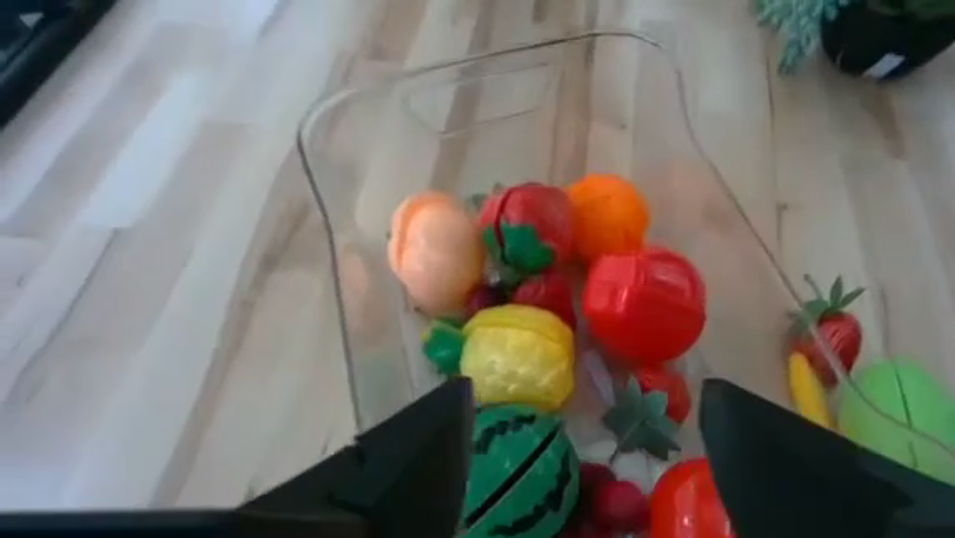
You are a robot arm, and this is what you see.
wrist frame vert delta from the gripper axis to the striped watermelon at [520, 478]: Down: 69 mm.
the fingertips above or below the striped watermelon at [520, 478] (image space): Above.
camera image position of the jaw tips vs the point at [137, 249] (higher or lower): Lower.
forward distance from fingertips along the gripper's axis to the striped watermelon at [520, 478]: 65 mm.
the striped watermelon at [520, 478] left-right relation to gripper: Left.
